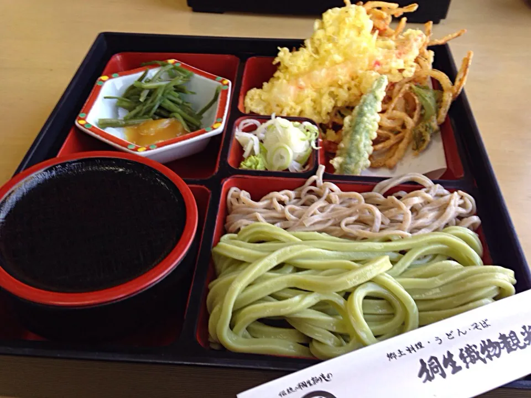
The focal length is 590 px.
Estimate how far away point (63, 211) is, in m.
0.322
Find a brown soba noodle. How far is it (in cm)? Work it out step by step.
Pixel: (355, 209)
Edges: (229, 209), (475, 209)
Span in the image = 475 - 229 = 246 px
Actual span ≈ 15.2 cm
Depth = focal length × actual span / span in the image = 590 × 15.2 / 246 = 36.5 cm
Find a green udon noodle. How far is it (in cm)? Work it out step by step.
Pixel: (342, 289)
Edges: (207, 300), (512, 273)
Span in the image = √((512 - 207)² + (300 - 273)²) = 306 px
Actual span ≈ 16.7 cm
Depth = focal length × actual span / span in the image = 590 × 16.7 / 306 = 32.2 cm
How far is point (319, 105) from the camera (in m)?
0.440
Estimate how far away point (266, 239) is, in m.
0.355
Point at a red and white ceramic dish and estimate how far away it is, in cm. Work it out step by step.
Pixel: (169, 145)
Edges: (77, 115), (228, 111)
Span in the image = √((228 - 77)² + (115 - 111)²) = 151 px
Actual span ≈ 10.9 cm
Depth = focal length × actual span / span in the image = 590 × 10.9 / 151 = 42.6 cm
